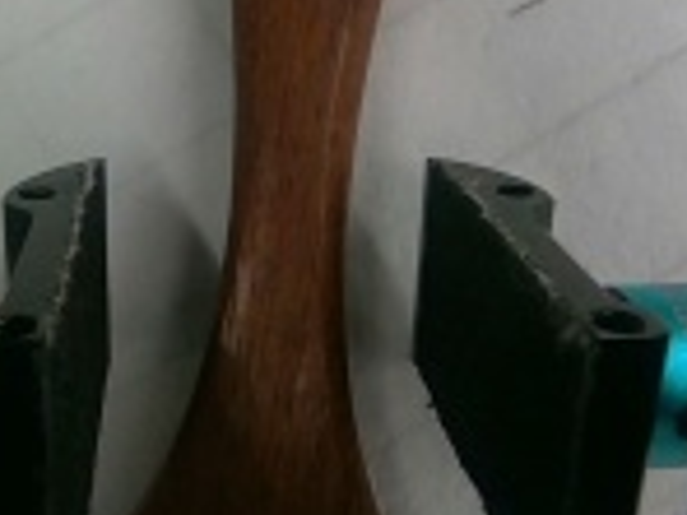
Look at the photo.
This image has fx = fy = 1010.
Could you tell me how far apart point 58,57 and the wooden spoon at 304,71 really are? 3.4 centimetres.
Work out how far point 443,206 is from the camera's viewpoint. 9.0 centimetres.
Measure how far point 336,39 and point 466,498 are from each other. 5.0 centimetres.
